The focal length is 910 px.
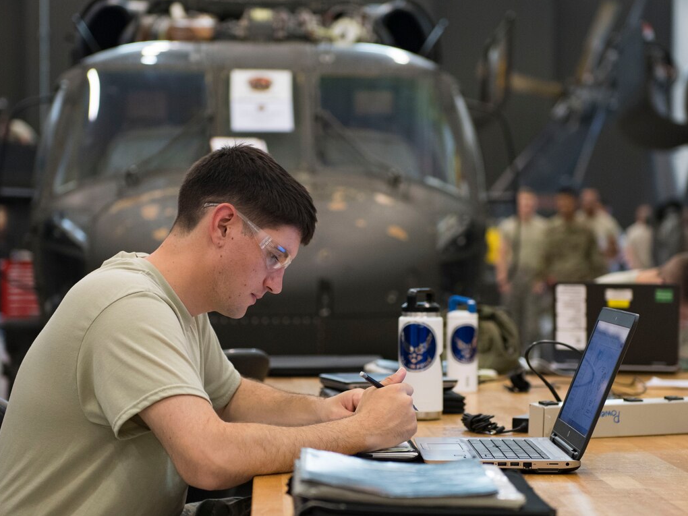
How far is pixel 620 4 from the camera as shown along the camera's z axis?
15215 millimetres

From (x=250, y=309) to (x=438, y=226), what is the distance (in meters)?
1.09

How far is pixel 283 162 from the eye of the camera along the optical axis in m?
4.80

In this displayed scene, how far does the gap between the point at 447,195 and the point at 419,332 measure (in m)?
2.68

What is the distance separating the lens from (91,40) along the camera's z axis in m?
5.57

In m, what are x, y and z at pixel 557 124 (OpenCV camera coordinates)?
(3.43, -2.15, 14.71)

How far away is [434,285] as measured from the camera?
15.0 feet

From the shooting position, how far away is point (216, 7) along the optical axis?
5.85 m

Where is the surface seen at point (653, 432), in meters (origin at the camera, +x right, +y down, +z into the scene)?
(0.75, 0.42, 2.20)

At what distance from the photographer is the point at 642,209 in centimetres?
1263

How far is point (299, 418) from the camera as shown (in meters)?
2.29

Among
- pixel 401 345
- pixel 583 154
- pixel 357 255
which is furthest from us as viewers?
pixel 583 154

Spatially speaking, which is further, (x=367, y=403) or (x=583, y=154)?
(x=583, y=154)

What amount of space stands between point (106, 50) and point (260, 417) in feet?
12.0

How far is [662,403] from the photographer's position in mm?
2207

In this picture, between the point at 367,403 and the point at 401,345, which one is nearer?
the point at 367,403

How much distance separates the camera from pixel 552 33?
15.2m

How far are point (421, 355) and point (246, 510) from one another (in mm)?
602

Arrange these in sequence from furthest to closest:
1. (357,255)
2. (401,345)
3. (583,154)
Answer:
(583,154) → (357,255) → (401,345)

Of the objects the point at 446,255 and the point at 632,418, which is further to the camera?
the point at 446,255

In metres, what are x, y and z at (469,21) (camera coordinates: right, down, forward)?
(2.05, -3.85, 14.91)

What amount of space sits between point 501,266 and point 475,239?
4.85 meters

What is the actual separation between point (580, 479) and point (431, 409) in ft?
2.24
